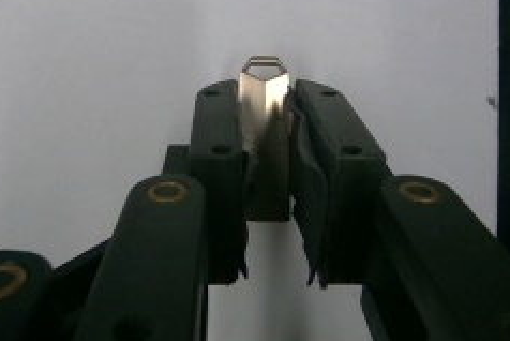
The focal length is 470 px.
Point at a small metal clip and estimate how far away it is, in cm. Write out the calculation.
Position in the image: (262, 89)
Endpoints: (263, 56), (263, 219)
Size in the image = 219 - 56 = 163 px
True size ~ 3.6 cm
Distance = focal length * true size / size in the image = 470 * 3.6 / 163 = 10.4 cm
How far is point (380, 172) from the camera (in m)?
0.079
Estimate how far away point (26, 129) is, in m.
0.123
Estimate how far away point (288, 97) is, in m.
0.102
